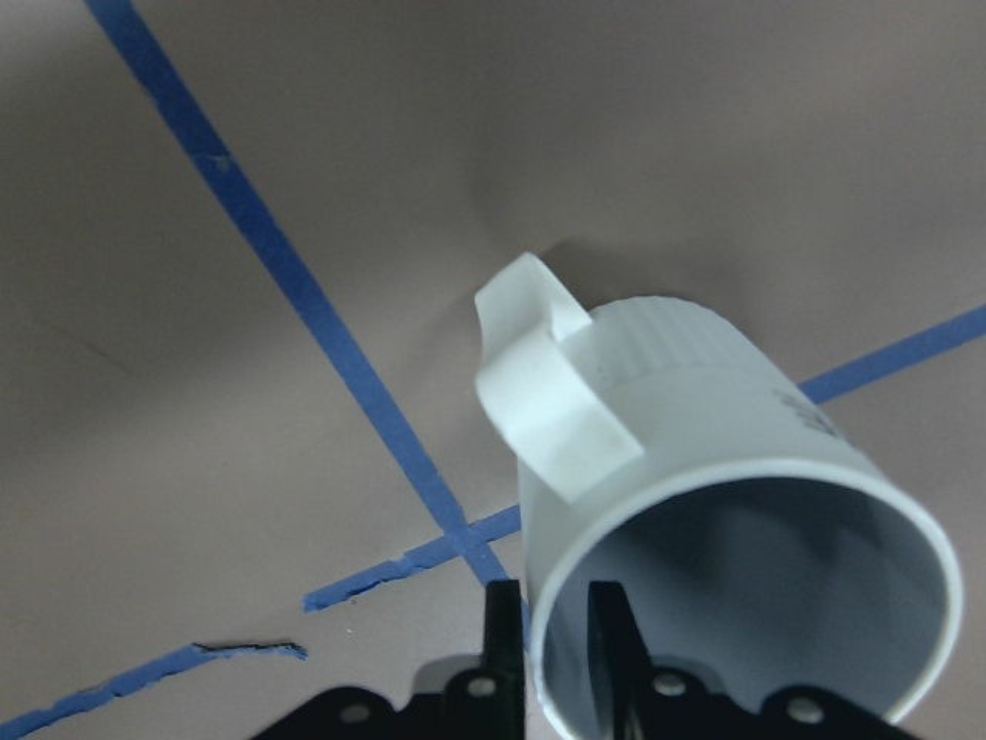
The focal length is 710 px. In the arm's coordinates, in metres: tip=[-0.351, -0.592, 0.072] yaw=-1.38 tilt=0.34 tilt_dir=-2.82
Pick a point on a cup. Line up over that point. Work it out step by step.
Cup: at (683, 477)
Where the gripper would land: (552, 628)
Error right in the image ~ 0.018 m
Error up in the image ~ 0.055 m
Image right, in the arm's axes = (cos(yaw), sin(yaw)) = (cos(-1.38), sin(-1.38)) = (0.190, -0.982)
Image up, in the arm's axes = (-sin(yaw), cos(yaw)) = (0.982, 0.190)
Move = error right * image right + error up * image up = 0.018 * (0.190, -0.982) + 0.055 * (0.982, 0.190) = (0.057, -0.007) m
Target = tip + move = (-0.351, -0.592) + (0.057, -0.007) = (-0.294, -0.599) m
Distance to move = sqrt(0.057**2 + (-0.007)**2) = 0.057 m
Lined up before the move (within 0.02 m)? 0.057 >= 0.02, so no
